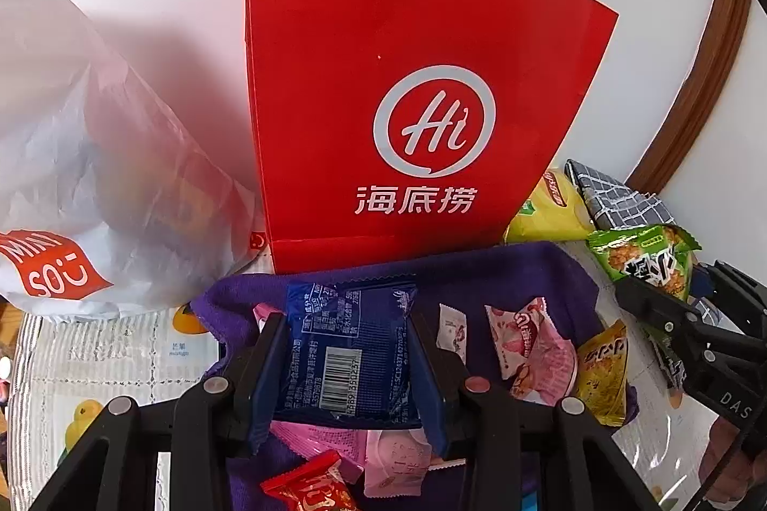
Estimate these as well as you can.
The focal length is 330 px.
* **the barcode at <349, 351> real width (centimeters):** 1.2
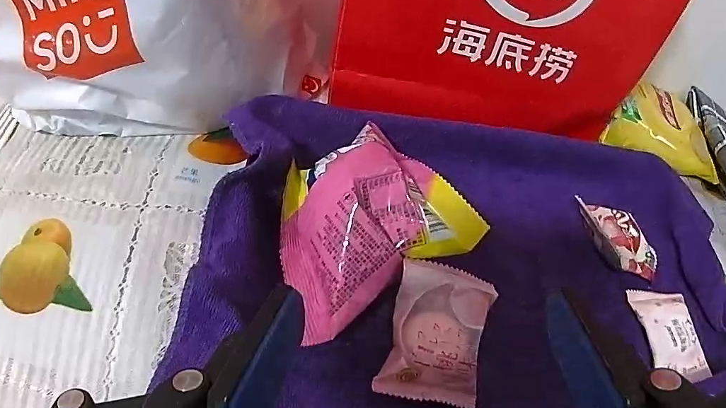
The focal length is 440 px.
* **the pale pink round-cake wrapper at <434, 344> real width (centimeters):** 4.2
